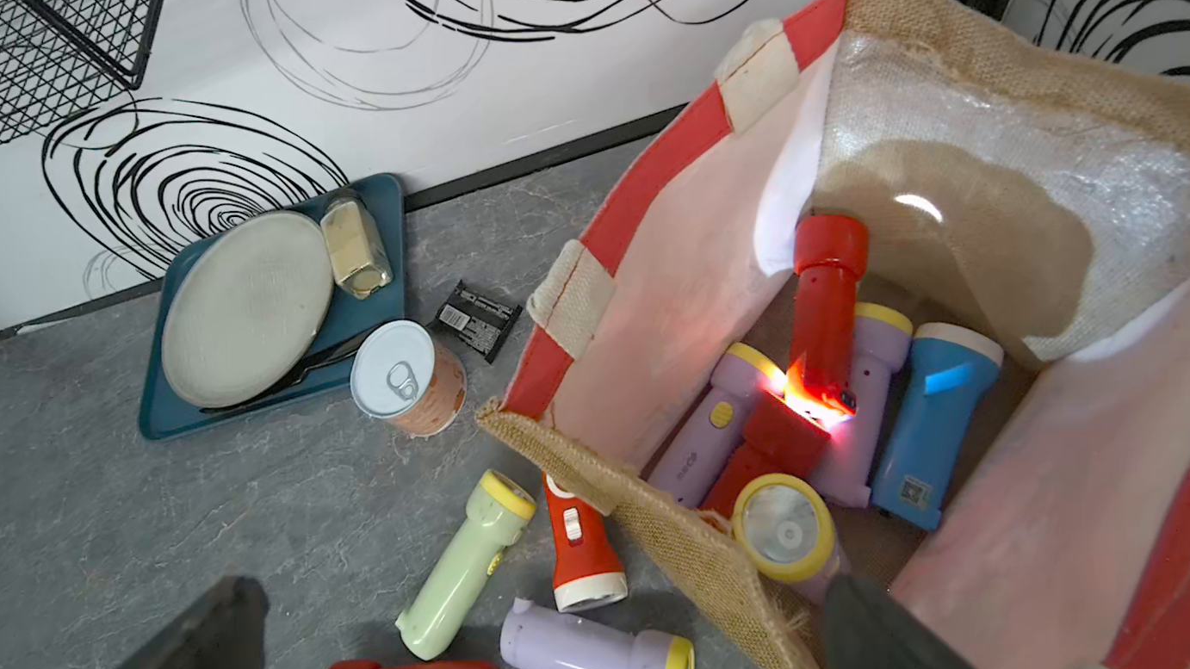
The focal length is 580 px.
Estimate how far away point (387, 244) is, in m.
0.586
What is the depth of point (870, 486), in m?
0.362
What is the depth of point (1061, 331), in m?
0.318
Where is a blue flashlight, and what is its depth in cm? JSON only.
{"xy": [935, 424], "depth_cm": 35.0}
